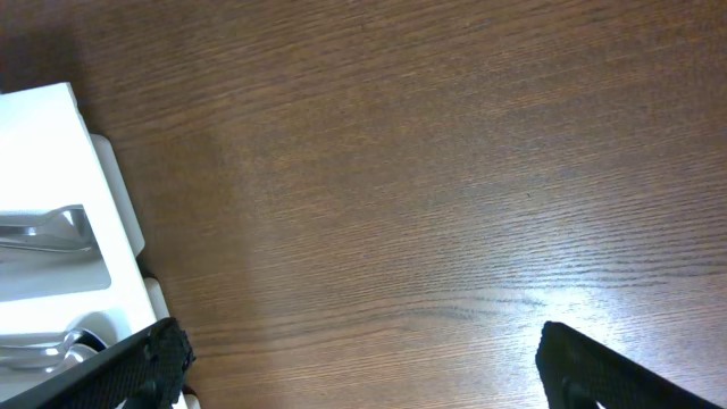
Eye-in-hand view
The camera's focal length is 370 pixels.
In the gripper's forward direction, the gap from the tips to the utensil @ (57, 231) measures 153 millimeters.
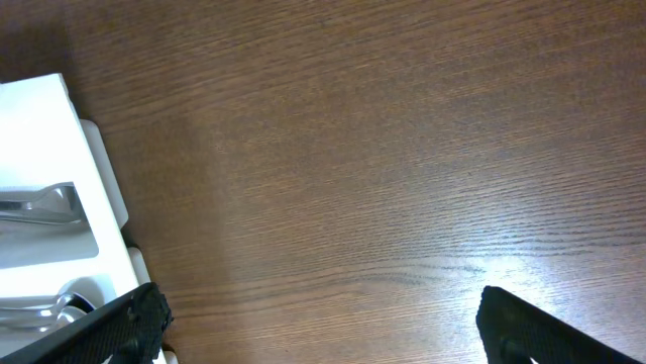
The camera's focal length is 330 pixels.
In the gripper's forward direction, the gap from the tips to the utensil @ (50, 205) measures 153 millimeters.
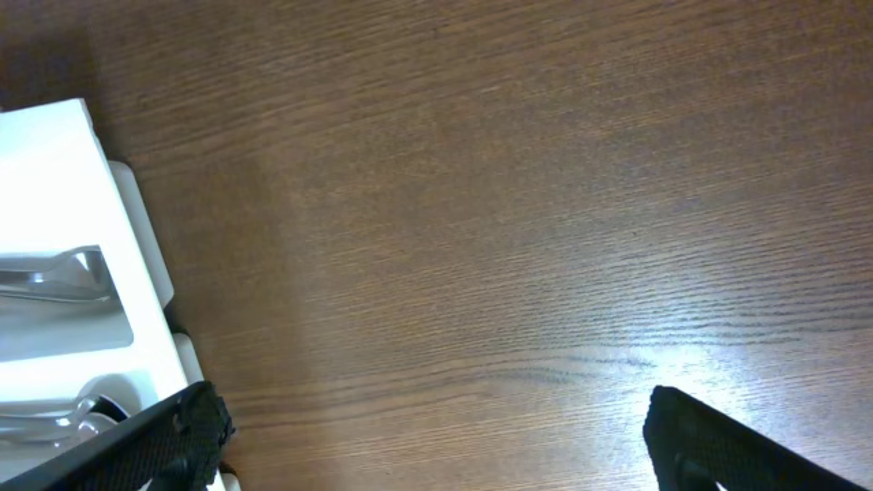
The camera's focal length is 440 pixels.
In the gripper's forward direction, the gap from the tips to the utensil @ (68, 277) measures 153 millimeters.
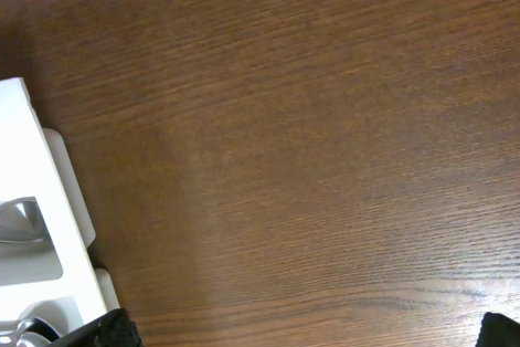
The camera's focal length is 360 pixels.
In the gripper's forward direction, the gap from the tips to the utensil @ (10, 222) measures 156 millimeters.
